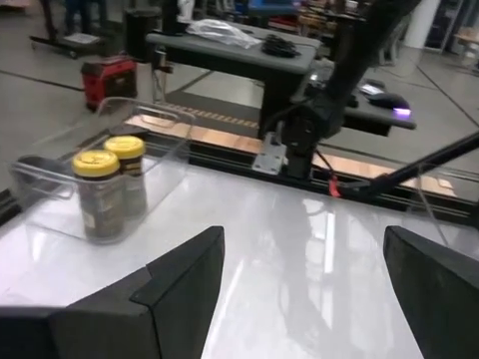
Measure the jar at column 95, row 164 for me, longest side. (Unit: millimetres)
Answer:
115
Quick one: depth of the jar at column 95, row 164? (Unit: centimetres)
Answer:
37.4
